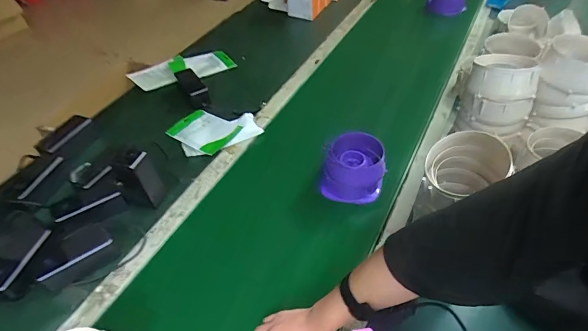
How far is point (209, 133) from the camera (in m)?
0.948
